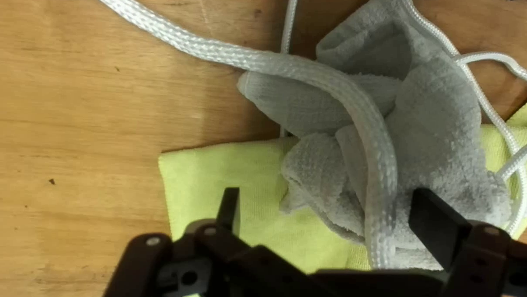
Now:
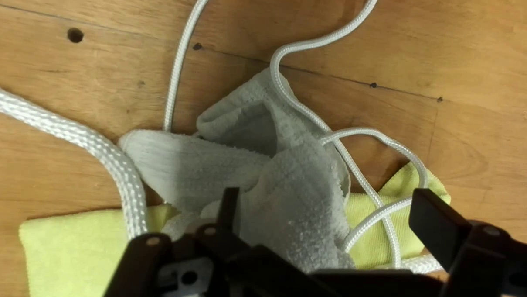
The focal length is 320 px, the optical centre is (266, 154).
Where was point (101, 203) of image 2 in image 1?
[223, 136]
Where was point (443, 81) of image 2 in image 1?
out of view
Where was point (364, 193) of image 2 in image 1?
[491, 124]
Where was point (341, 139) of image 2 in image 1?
[468, 64]
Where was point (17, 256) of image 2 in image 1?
[155, 185]
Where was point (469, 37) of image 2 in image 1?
out of view
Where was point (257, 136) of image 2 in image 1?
[382, 62]
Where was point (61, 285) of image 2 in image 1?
[193, 211]
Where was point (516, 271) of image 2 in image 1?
on the gripper
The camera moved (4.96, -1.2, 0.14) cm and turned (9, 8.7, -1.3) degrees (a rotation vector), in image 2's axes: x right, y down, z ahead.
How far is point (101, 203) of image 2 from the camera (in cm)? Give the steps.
Same point in image 1: (223, 136)
Lens distortion: small
With the camera's turn undone = (223, 136) rotated by (-9, -8.7, 1.3) degrees = (172, 185)
Shift in x = 172 - 101 = 71 px
Pixels from centre = 172 - 266 = -94 px
Depth = (focal length * move right - pixels from centre * move ahead) / shift = (320 * 4.96 - (-94) * 0.14) / 71 = (1587.2 - (-13.16)) / 71 = 1600.36 / 71 = 22.5 cm
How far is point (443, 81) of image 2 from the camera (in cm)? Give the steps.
Same point in image 1: out of view, so can't triangulate
Estimated depth ≈ 28.2 cm
